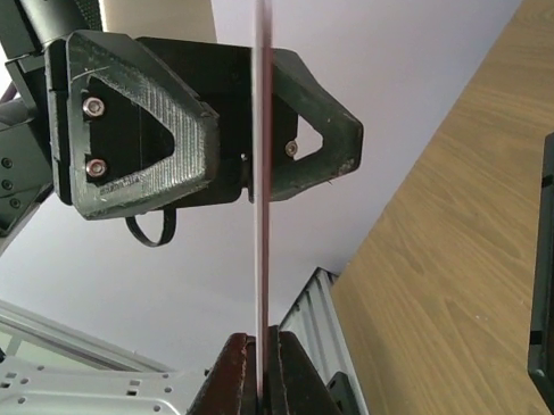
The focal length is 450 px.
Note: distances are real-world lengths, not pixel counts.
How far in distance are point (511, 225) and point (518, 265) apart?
0.039 metres

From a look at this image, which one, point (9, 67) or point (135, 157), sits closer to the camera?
point (135, 157)

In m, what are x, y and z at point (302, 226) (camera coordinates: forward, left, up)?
(0.663, -0.036, -0.029)

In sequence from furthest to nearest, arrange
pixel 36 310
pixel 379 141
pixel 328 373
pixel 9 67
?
pixel 36 310 > pixel 379 141 > pixel 328 373 > pixel 9 67

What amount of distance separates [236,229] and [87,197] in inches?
19.58

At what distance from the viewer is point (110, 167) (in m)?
0.153

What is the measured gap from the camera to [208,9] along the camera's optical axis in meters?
0.186

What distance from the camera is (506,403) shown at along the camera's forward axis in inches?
11.91

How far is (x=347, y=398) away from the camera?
46.0 cm

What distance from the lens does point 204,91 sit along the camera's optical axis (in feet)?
0.595

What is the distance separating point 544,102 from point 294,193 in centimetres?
33.9

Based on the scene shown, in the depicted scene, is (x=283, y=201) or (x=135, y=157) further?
(x=283, y=201)

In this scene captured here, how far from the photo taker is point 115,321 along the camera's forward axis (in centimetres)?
69.6

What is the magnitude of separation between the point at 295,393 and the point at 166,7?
0.163m

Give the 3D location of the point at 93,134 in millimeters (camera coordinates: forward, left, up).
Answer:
(149, 62, 25)

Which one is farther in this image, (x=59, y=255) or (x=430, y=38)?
(x=59, y=255)

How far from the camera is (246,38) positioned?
1.812ft

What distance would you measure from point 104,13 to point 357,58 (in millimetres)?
451

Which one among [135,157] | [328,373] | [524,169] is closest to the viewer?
[135,157]

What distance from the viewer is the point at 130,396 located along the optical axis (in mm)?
362

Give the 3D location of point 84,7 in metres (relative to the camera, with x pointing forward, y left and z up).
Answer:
(0.217, 0.096, 0.100)

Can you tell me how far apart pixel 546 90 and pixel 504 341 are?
0.234 metres

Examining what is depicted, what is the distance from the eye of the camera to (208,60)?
179 mm
